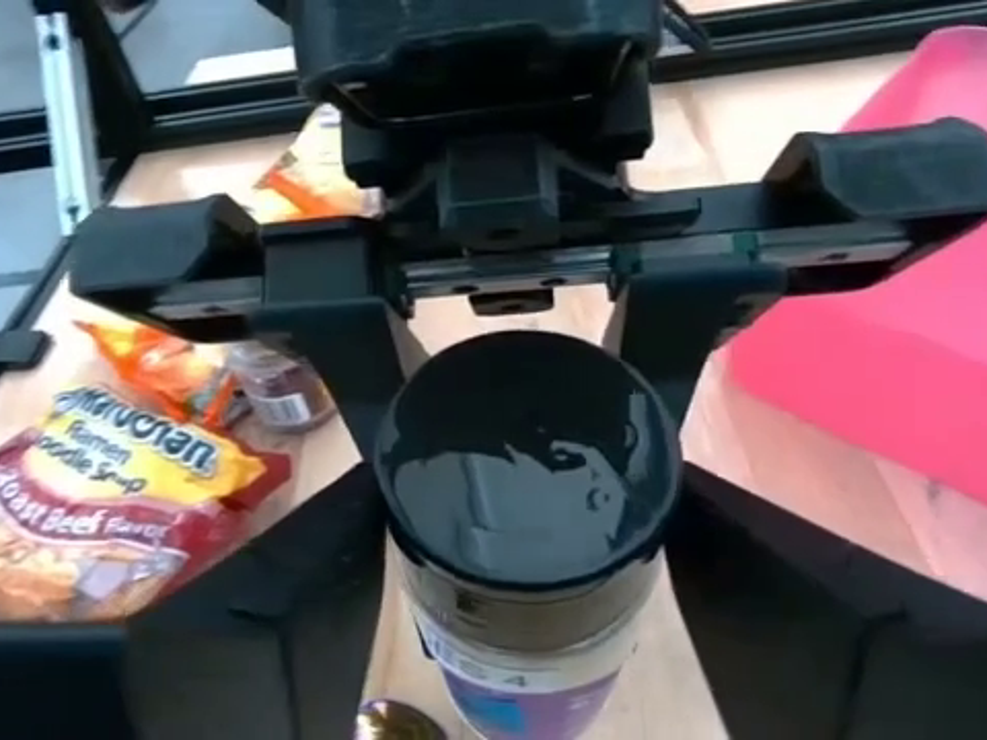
To find the spice jar at (x=282, y=387) in the image after spotting the lid at (x=529, y=459), should I look right or left? -> Left
Someone told to hand over the right one of the spice jar at (x=282, y=387) and the lid at (x=529, y=459), as seen in this photo, gives the spice jar at (x=282, y=387). Was that wrong? -> Yes
Of the spice jar at (x=282, y=387) and the lid at (x=529, y=459), is the spice jar at (x=282, y=387) the one that isn't nearer the camera? -> Yes
